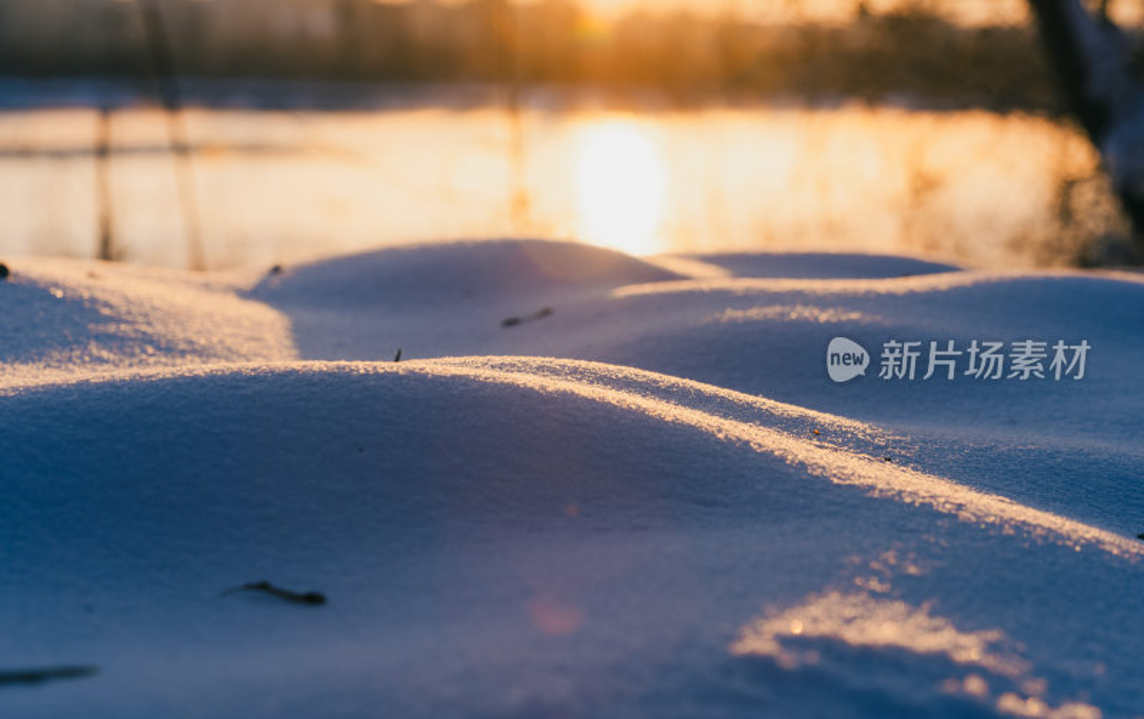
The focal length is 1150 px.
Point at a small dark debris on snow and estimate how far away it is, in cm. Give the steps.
Position in the image: (280, 593)
Edge pixels: (223, 592), (325, 601)
Size in the image = sqrt((325 - 223)^2 + (601 - 592)^2) = 102 px
Actual size ≈ 4.5 cm
Depth = focal length * actual size / size in the image = 1150 * 4.5 / 102 = 50.7 cm
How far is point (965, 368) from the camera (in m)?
0.759
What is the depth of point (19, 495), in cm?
54.3
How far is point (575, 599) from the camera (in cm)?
50.6
